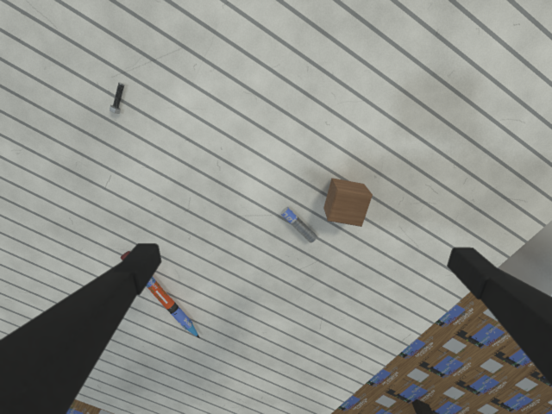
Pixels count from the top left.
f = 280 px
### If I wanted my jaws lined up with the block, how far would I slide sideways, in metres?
right 0.050 m

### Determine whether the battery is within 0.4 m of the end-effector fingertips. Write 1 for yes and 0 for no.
1

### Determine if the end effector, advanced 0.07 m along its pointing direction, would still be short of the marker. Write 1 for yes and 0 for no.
1

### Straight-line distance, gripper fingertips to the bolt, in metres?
0.227 m

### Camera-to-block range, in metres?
0.243 m

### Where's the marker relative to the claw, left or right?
left

